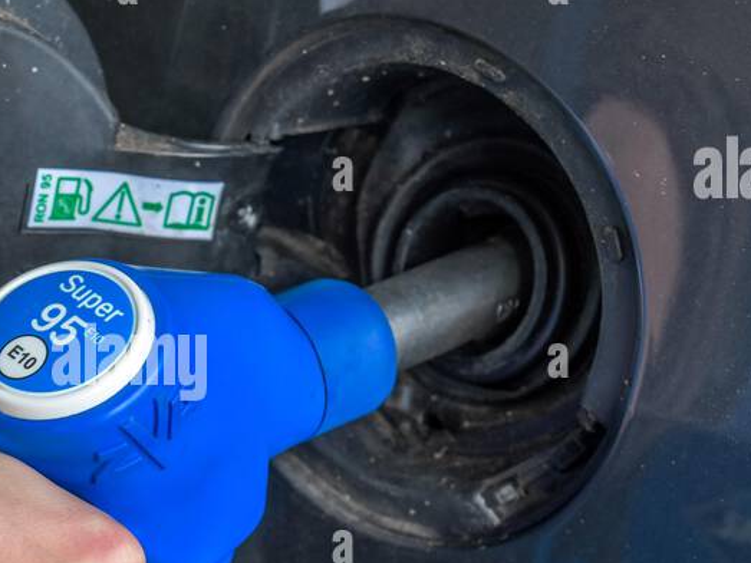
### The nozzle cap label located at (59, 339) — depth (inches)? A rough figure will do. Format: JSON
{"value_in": 27}

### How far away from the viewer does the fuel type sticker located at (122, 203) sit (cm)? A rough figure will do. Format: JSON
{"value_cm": 81}

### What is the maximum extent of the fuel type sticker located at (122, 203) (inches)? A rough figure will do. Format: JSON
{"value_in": 2}

